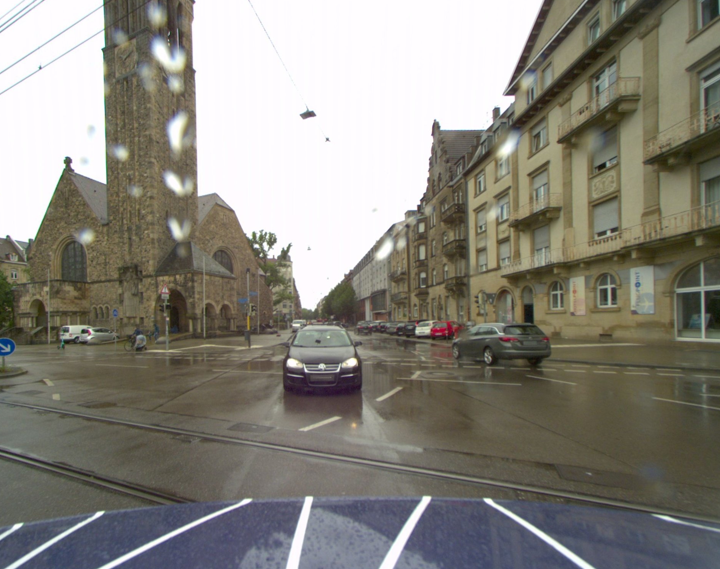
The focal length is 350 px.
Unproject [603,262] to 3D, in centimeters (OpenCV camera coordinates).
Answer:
(1258, -97, 2088)

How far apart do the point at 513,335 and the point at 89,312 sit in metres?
43.5

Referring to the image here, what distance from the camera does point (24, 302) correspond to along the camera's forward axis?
3454cm

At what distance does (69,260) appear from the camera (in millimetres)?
38943

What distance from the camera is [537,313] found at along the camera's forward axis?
84.8 ft

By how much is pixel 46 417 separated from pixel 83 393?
2498mm

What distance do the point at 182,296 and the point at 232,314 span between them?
598 cm

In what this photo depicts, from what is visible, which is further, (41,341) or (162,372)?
(41,341)

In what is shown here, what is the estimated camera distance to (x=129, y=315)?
1332 inches

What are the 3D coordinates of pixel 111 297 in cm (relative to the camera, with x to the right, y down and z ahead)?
(-2802, 133, 3547)

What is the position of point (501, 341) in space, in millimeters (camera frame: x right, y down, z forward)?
(4533, 1978, 12249)

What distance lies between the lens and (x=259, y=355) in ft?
58.9

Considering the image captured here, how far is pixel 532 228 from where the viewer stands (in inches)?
1057

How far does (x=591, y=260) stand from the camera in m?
21.0

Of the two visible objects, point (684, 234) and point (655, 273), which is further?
point (655, 273)

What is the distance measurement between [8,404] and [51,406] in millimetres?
1196

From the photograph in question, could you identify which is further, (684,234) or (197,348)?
(197,348)

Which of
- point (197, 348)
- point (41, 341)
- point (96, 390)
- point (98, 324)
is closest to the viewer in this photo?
point (96, 390)

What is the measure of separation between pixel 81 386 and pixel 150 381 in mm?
1790

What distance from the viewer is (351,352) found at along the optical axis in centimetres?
844

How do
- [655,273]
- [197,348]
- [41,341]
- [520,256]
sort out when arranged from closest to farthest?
[655,273] → [197,348] → [520,256] → [41,341]

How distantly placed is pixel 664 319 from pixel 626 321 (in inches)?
72.0

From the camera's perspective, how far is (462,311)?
3817 cm
